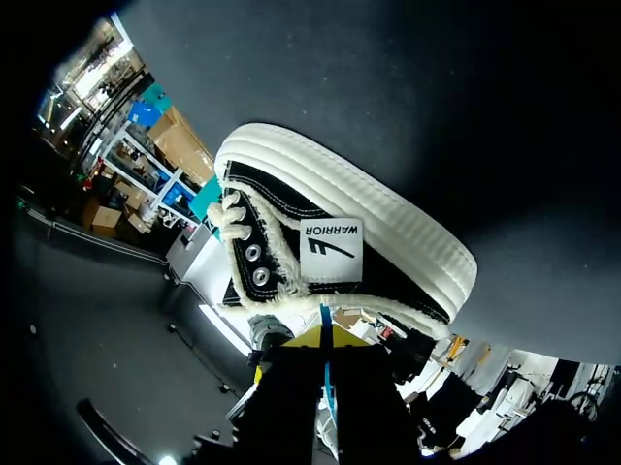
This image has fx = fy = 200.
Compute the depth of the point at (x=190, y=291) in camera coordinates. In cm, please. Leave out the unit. 289.5
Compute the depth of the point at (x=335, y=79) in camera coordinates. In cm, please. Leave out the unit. 6.4
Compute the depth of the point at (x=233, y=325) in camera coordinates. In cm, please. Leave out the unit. 290.7
